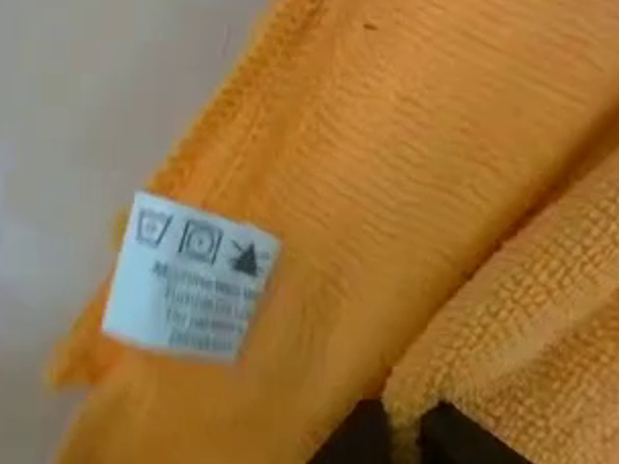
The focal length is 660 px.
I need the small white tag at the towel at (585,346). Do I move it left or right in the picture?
Right

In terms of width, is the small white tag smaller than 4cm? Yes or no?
Yes

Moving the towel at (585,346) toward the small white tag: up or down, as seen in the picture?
Up

